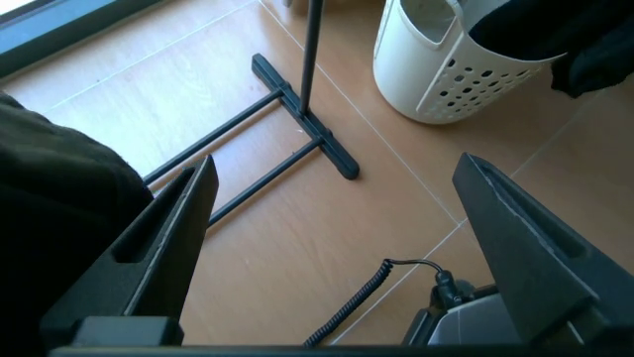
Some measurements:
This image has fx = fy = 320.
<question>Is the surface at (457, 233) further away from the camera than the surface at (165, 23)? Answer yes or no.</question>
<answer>No</answer>
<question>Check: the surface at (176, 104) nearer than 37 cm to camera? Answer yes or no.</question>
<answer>No</answer>
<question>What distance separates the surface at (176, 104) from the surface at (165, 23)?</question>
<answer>27.1 cm</answer>
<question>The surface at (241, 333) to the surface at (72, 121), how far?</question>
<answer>70.1 cm</answer>
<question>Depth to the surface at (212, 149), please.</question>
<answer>82.7 cm</answer>
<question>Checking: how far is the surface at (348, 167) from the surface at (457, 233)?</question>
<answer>30.9 cm</answer>
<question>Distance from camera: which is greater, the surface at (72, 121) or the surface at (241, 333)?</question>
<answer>The surface at (72, 121)</answer>
